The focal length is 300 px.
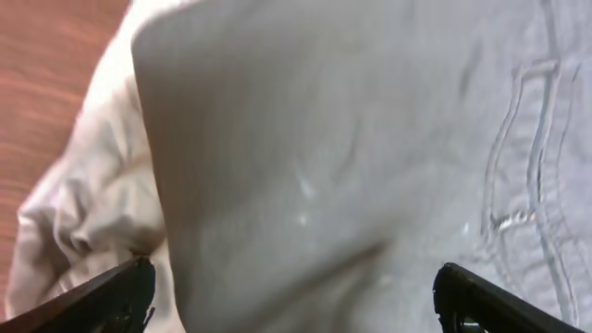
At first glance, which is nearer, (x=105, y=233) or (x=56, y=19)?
(x=105, y=233)

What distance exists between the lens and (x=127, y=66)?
19.6cm

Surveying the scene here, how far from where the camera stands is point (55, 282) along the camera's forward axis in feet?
0.526

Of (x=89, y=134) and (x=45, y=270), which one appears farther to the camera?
(x=89, y=134)

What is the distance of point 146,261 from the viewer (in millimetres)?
92

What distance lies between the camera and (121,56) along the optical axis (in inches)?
7.74

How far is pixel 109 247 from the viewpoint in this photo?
17.0 cm

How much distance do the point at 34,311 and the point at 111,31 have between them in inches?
8.13

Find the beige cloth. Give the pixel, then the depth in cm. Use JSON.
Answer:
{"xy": [83, 203], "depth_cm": 17.3}

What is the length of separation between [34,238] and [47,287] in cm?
2.8

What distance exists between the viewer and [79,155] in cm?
17.9

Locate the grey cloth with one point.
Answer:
(351, 139)

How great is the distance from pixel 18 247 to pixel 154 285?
4.94 inches

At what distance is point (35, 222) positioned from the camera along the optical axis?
0.557 feet

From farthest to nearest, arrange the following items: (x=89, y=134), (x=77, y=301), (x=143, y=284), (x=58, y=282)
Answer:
(x=89, y=134)
(x=58, y=282)
(x=143, y=284)
(x=77, y=301)

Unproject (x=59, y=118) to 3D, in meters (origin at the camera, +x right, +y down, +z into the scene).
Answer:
(-0.155, -0.032, 0.194)

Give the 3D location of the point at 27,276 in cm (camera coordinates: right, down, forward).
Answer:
(-14.4, 5.8, 15.9)

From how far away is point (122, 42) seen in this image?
198 mm
